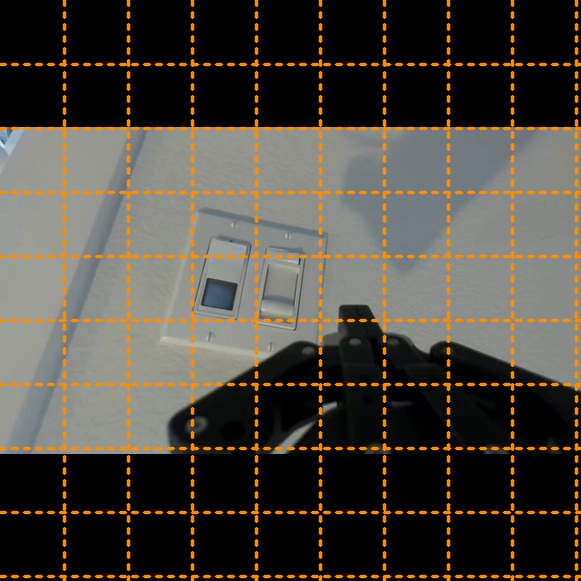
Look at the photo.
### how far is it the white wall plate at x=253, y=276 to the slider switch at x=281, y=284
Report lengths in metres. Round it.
Around 0.02 m.

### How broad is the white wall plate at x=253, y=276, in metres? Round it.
It's about 0.12 m across.

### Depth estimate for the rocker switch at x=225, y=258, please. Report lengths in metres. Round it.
0.27 m.

